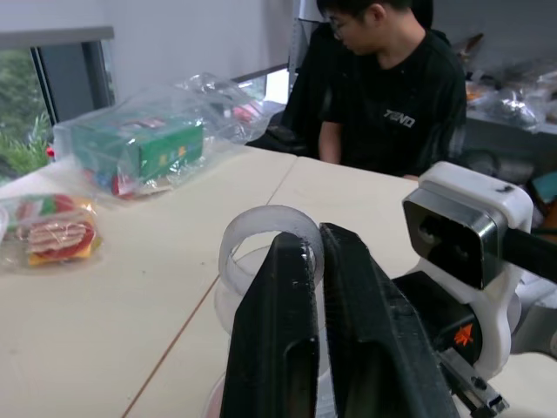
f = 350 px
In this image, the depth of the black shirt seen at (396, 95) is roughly 0.875 metres.
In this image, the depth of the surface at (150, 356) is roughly 0.300 metres.
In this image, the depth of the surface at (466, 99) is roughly 0.862 metres.
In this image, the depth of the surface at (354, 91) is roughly 0.905 metres.
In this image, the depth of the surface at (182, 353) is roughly 0.305 metres.
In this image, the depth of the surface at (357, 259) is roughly 0.077 metres.
